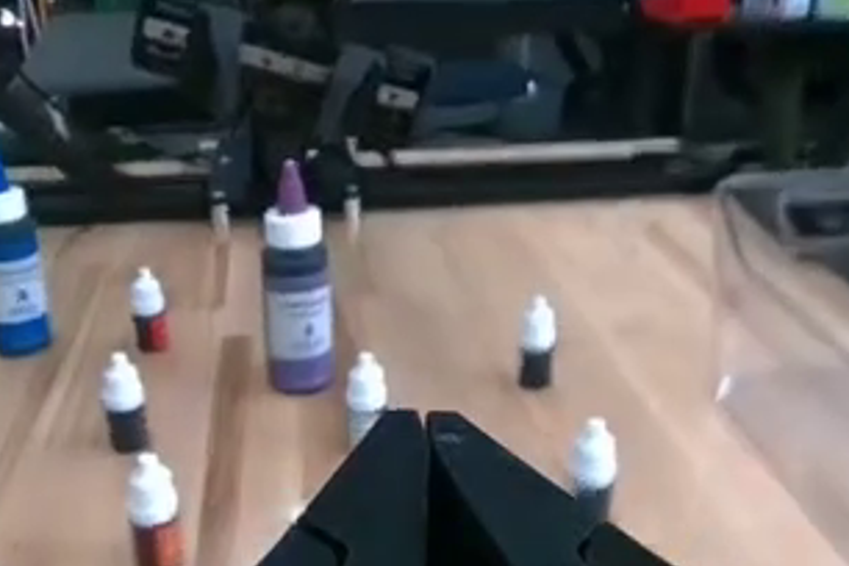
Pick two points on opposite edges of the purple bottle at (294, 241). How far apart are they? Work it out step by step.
Real size ≈ 12.1 cm
Edge pixels: (291, 159), (301, 392)
Apparent size = √((301 - 291)² + (392 - 159)²) = 233 px
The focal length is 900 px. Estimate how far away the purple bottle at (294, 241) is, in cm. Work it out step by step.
Distance from the camera = focal length × real size / apparent size = 900 × 12.1 / 233 = 46.7 cm
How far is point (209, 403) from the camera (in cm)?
46.3
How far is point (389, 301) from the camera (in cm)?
57.3
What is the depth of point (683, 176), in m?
0.762
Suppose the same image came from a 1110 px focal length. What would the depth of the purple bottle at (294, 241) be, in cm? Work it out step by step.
Distance from the camera = focal length × real size / apparent size = 1110 × 12.1 / 233 = 57.6 cm
